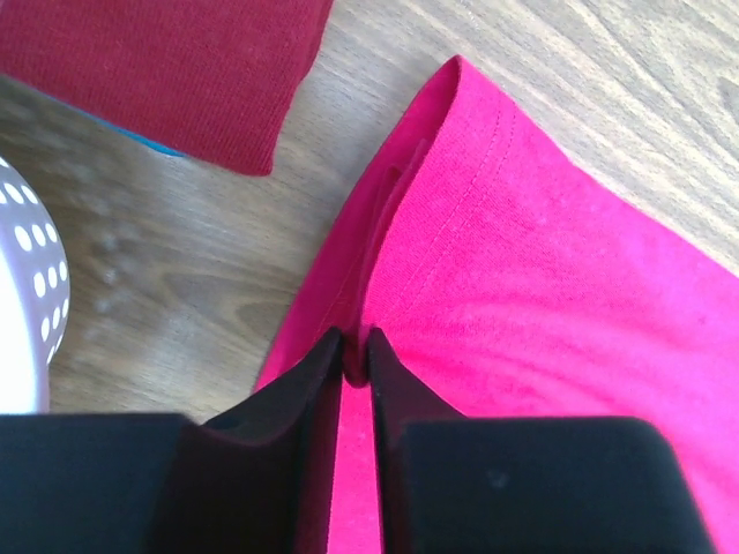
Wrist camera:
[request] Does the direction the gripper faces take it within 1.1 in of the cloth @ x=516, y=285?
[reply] no
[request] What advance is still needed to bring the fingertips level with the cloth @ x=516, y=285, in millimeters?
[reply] 28 mm
